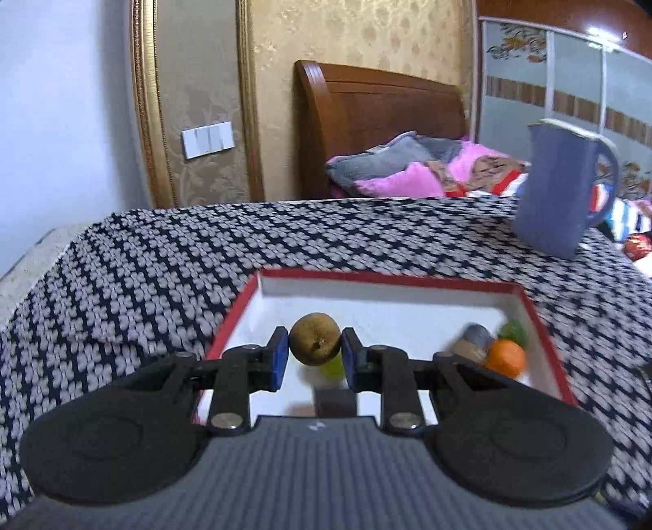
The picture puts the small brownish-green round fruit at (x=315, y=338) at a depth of 0.135 metres.
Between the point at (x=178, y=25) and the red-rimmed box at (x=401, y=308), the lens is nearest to the red-rimmed box at (x=401, y=308).
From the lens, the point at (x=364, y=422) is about 0.061 metres away.
